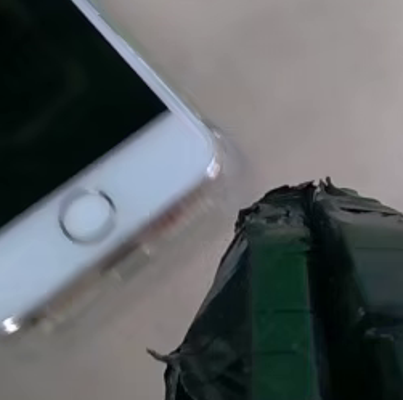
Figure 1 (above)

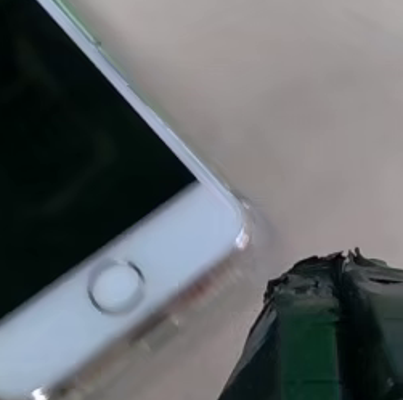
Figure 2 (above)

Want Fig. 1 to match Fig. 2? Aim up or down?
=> Up.
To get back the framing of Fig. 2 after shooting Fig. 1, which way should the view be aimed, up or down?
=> Up.
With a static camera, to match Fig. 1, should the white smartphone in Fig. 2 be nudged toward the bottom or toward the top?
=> Toward the top.
